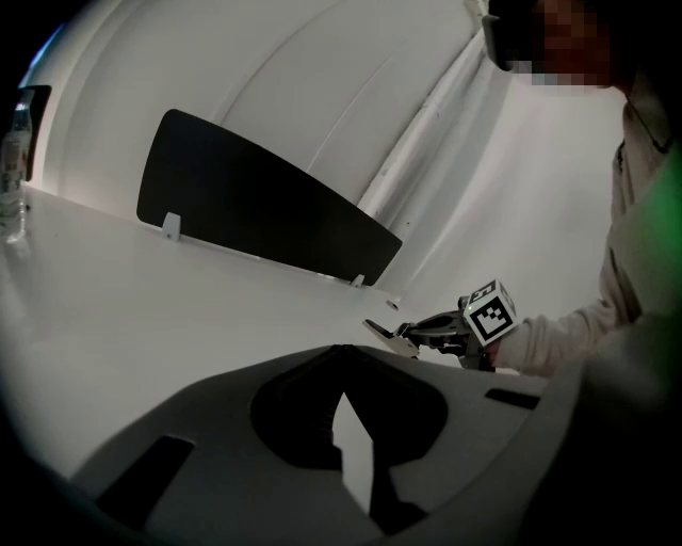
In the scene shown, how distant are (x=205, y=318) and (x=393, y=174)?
63.5cm

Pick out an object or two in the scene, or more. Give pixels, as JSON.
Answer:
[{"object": "bottle", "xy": [10, 160]}]

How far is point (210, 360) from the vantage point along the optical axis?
0.16m

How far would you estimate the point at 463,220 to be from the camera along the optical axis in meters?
0.74

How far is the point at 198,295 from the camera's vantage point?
218 mm

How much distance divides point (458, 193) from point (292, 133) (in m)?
0.91

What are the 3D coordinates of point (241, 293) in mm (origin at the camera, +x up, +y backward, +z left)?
(-43, -286, 200)

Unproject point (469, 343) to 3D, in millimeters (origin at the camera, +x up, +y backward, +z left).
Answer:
(-118, -210, -208)

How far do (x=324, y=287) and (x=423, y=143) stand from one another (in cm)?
69.5

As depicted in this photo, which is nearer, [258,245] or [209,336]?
[209,336]

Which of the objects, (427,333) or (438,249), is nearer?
(427,333)

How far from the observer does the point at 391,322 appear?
55.1 centimetres

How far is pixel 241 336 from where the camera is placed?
215mm

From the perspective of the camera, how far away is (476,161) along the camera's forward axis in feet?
2.24

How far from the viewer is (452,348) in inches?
9.59

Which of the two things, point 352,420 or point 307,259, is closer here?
point 352,420

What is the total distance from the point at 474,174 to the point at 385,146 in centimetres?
63.9

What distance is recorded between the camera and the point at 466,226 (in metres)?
0.73
